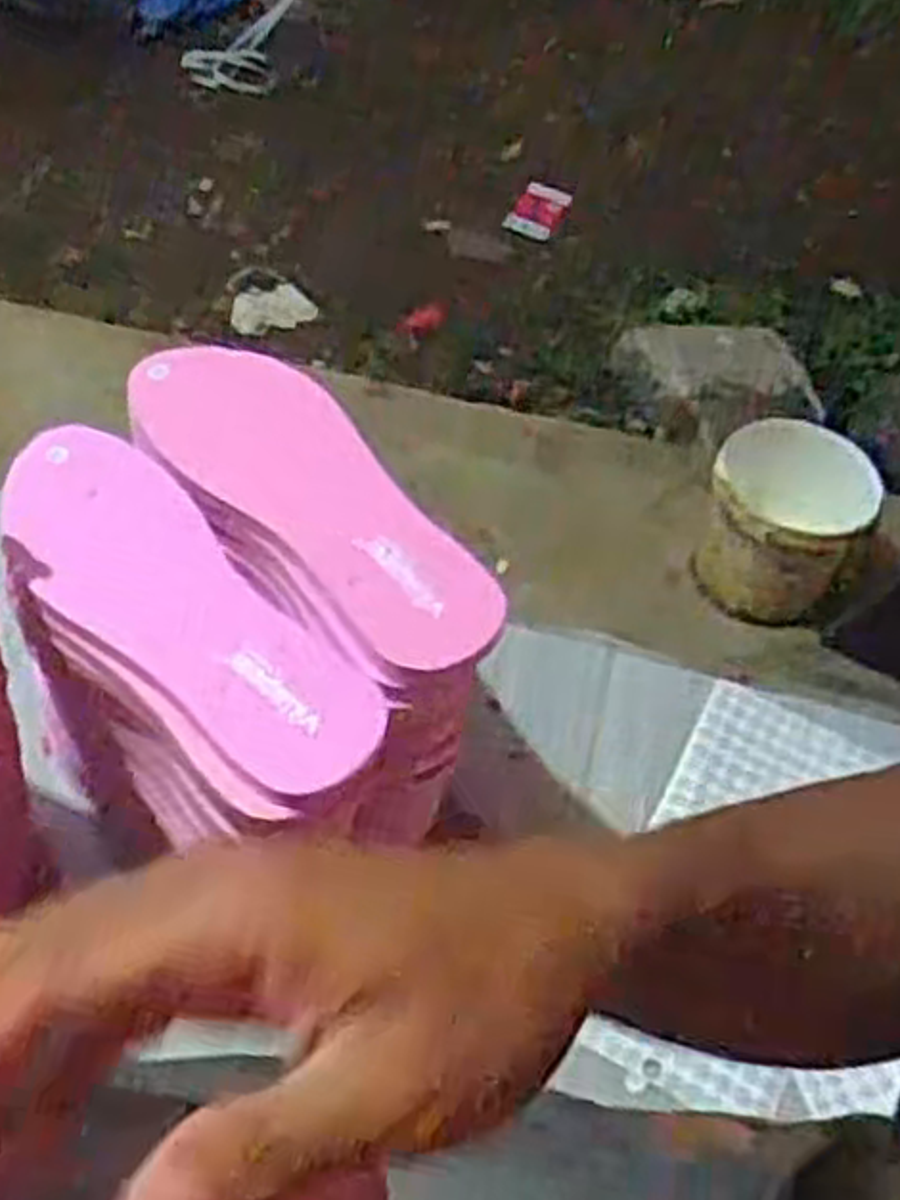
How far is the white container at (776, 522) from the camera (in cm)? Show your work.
Opposite edges: (788, 417), (788, 625)
True size ≈ 16.9 cm
Apparent size = 625 - 417 = 208 px
Focal length ≈ 1320 px
Depth = focal length * true size / apparent size = 1320 * 16.9 / 208 = 107.2 cm
